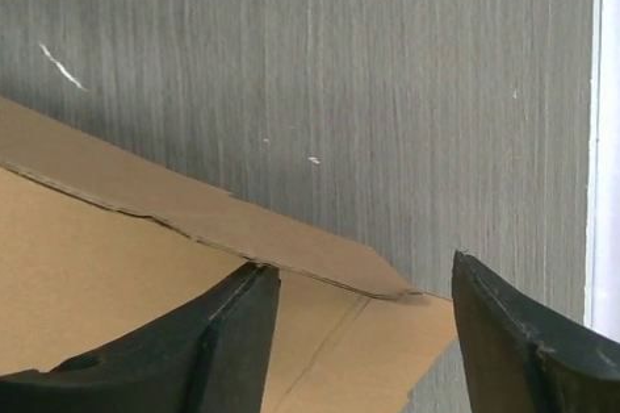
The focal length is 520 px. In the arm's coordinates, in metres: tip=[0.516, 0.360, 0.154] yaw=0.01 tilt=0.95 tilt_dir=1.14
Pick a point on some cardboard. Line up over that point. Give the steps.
Cardboard: pixel (41, 301)
Where the gripper would land: (234, 224)
Error right in the image ≈ -0.083 m
Error up in the image ≈ -0.027 m
Image right, in the arm's axes = (cos(yaw), sin(yaw)) = (cos(0.01), sin(0.01)) = (1.000, 0.010)
Image up, in the arm's axes = (-sin(yaw), cos(yaw)) = (-0.010, 1.000)
Move = error right × image right + error up × image up = -0.083 × (1.000, 0.010) + (-0.027) × (-0.010, 1.000) = (-0.083, -0.028) m
New position = tip + move = (0.516, 0.360) + (-0.083, -0.028) = (0.433, 0.332) m
Length of the move = √((-0.083)² + (-0.028)²) = 0.088 m
Lined up before moving (within 0.02 m)? 0.088 ≥ 0.02, so no
